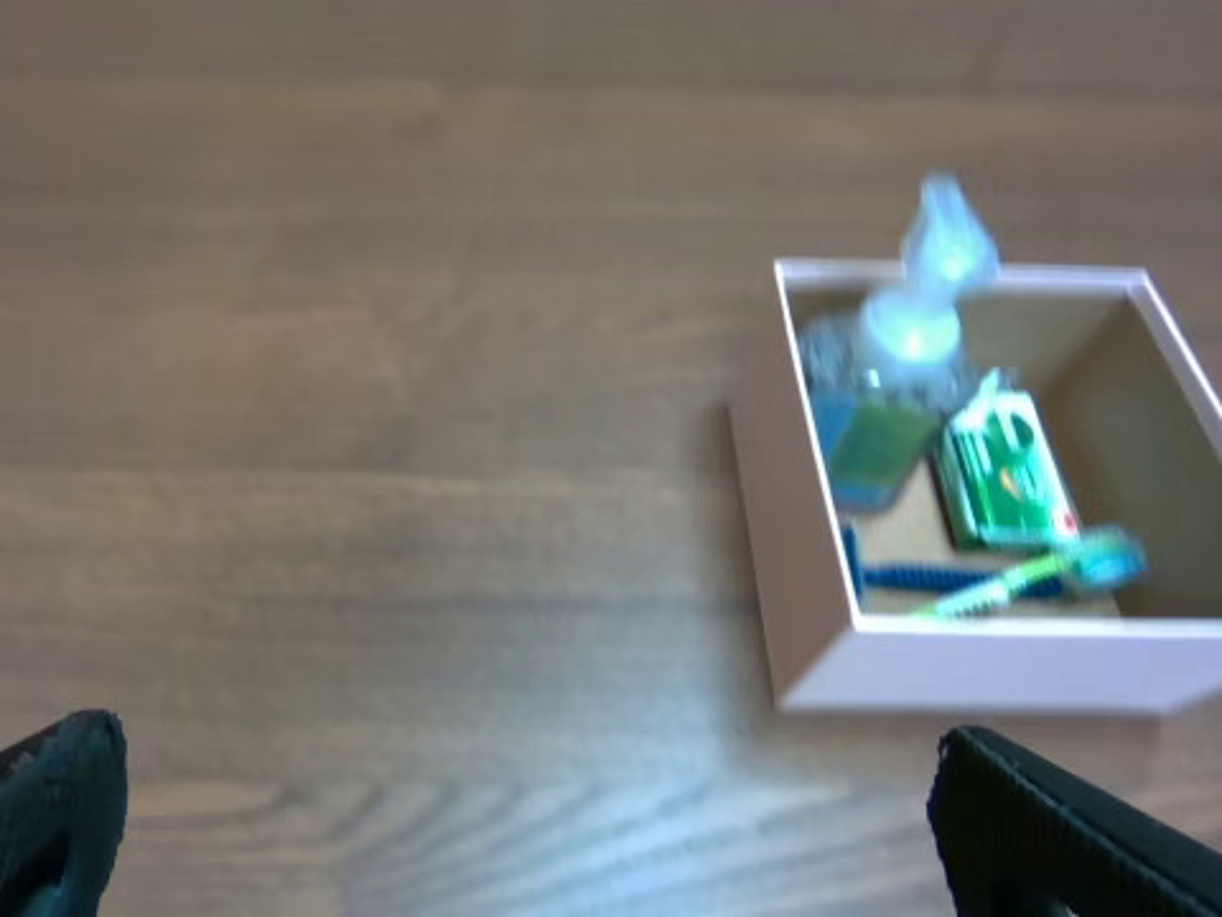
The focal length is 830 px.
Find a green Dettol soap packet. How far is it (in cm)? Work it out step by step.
Location: (1006, 505)
Opposite edges: (942, 497), (1052, 457)
Apparent size = √((1052 - 942)² + (497 - 457)²) = 117 px
Physical size ≈ 6.2 cm
Distance from the camera = focal length · physical size / apparent size = 830 · 6.2 / 117 = 44.0 cm
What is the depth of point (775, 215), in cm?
57.6
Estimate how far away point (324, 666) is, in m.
0.389
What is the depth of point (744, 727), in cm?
37.9
